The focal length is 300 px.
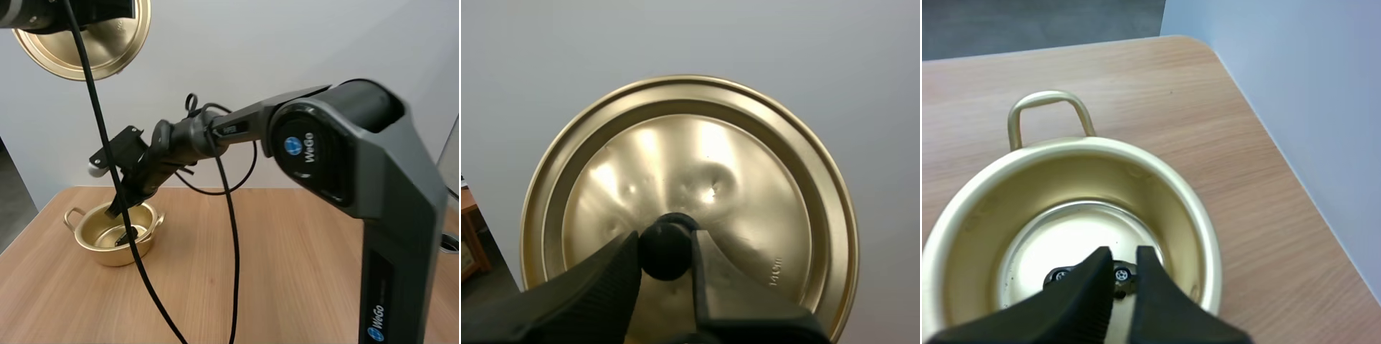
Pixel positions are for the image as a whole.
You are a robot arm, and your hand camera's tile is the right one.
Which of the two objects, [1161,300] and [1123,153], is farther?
[1123,153]

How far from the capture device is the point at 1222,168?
0.987 ft

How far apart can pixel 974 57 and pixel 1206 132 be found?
259 millimetres

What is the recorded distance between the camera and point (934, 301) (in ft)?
0.484

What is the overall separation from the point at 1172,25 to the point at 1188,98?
0.196 meters

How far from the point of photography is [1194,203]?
196mm

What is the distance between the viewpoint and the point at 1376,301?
256 mm

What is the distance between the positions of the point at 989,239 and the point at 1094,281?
0.140 m

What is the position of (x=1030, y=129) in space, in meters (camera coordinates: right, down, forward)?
(-0.115, -0.040, 0.288)

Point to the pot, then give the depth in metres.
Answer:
(1211, 244), 0.183 metres

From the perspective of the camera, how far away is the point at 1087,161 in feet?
0.700

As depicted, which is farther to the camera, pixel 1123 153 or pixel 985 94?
pixel 985 94

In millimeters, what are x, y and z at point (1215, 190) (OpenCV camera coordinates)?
(62, 17, 287)

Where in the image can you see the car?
[1061,277]

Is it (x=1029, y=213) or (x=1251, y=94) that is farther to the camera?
(x=1251, y=94)

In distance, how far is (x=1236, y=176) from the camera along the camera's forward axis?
0.299 meters

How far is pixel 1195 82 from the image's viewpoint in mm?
356

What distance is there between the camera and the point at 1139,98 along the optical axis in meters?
0.329

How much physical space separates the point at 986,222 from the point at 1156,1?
176.3 cm
